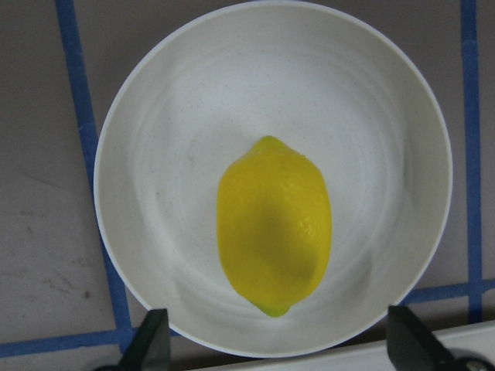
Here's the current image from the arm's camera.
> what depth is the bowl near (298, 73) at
0.206m.
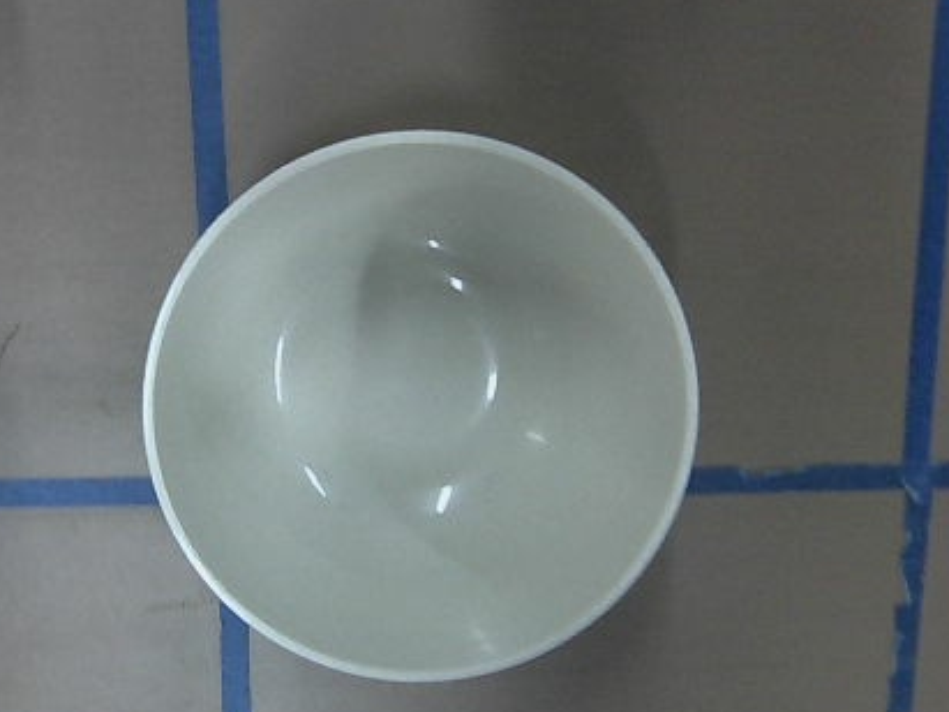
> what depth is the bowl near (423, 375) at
0.361m.
